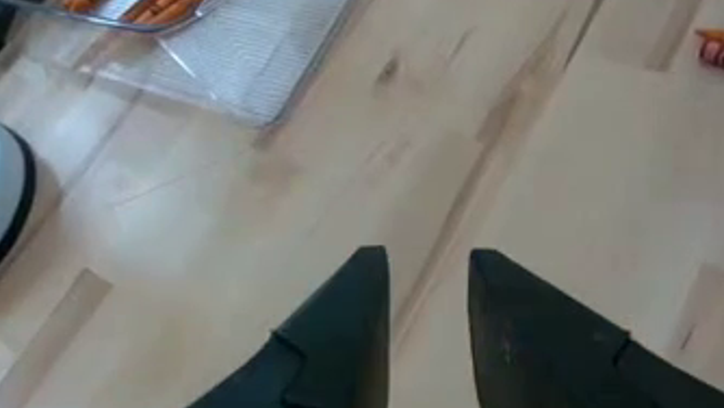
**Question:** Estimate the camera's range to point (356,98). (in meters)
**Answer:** 0.36 meters

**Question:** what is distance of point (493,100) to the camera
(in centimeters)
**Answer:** 34 centimeters

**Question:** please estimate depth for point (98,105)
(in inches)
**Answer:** 17 inches

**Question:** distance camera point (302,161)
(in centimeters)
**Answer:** 36 centimeters

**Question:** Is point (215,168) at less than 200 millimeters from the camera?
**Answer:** no

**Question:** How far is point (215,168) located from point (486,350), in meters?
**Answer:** 0.30 meters

